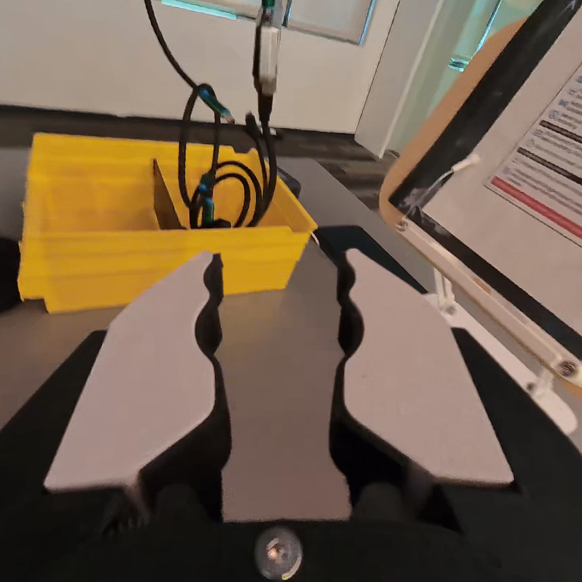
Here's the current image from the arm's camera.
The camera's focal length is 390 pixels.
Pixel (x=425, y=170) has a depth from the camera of 42 centimetres.
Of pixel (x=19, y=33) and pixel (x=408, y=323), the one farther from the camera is pixel (x=19, y=33).
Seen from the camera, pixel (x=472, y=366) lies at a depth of 8 centimetres.
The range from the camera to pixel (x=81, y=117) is 254 centimetres.
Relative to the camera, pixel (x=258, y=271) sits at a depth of 46 centimetres.
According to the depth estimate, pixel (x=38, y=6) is 210 centimetres from the camera.
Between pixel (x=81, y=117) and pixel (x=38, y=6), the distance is 62 centimetres.
